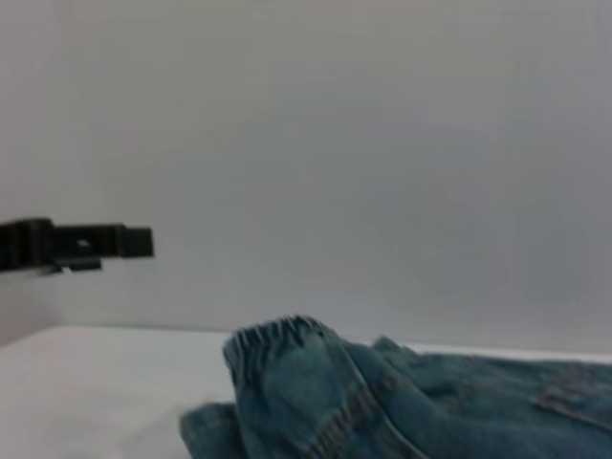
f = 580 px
Input: What's the camera's distance to the plain pale wall at (382, 143)? [m] Digits only.
Output: 0.449
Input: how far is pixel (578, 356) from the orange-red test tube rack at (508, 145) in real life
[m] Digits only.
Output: no orange-red test tube rack in view
Input: Estimate depth: pixel (529, 329). [m] Digits only.
Output: 0.425
Input: Estimate how far pixel (47, 403) lies from pixel (324, 28) in the physical scene. [m] Digits only.
Output: 0.390
